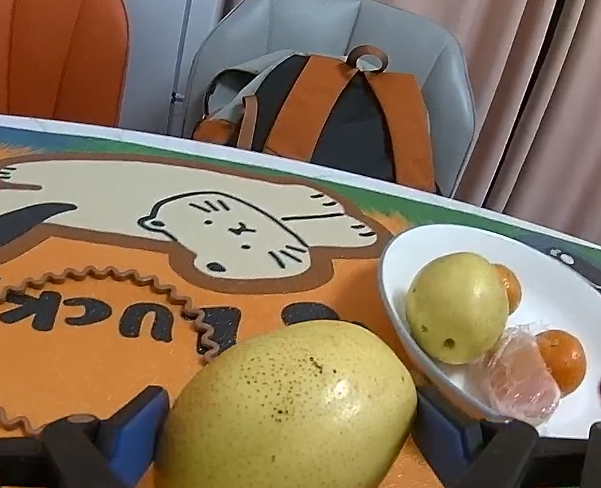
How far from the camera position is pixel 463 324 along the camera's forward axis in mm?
256

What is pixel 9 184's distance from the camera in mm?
348

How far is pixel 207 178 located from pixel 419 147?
0.407m

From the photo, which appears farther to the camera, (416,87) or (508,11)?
(508,11)

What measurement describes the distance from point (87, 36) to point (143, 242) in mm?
701

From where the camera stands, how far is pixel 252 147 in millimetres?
690

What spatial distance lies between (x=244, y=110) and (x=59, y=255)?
18.08 inches

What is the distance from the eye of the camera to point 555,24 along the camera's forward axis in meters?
1.385

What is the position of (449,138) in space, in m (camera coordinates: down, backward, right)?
(-0.171, -0.784, 0.239)

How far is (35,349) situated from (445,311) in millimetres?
213

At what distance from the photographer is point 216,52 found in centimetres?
77.2

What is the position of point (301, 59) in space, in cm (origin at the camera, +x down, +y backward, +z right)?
(-29.5, -77.4, 0.2)

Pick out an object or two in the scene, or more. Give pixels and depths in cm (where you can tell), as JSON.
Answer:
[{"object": "backpack", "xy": [331, 112], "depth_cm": 72.6}, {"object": "large yellow-green pear", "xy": [287, 426], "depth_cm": 11.0}, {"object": "orange chair", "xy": [14, 34], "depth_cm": 80.3}, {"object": "cartoon tablecloth", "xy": [59, 337], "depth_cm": 24.0}, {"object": "wavy brown cord", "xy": [134, 277]}, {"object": "white plate", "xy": [556, 283], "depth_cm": 35.9}]

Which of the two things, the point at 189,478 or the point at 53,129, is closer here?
the point at 189,478

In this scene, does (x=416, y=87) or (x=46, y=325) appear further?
(x=416, y=87)

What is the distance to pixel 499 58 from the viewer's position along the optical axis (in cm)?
142.5

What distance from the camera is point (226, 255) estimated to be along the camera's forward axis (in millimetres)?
340

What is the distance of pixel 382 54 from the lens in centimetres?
73.4
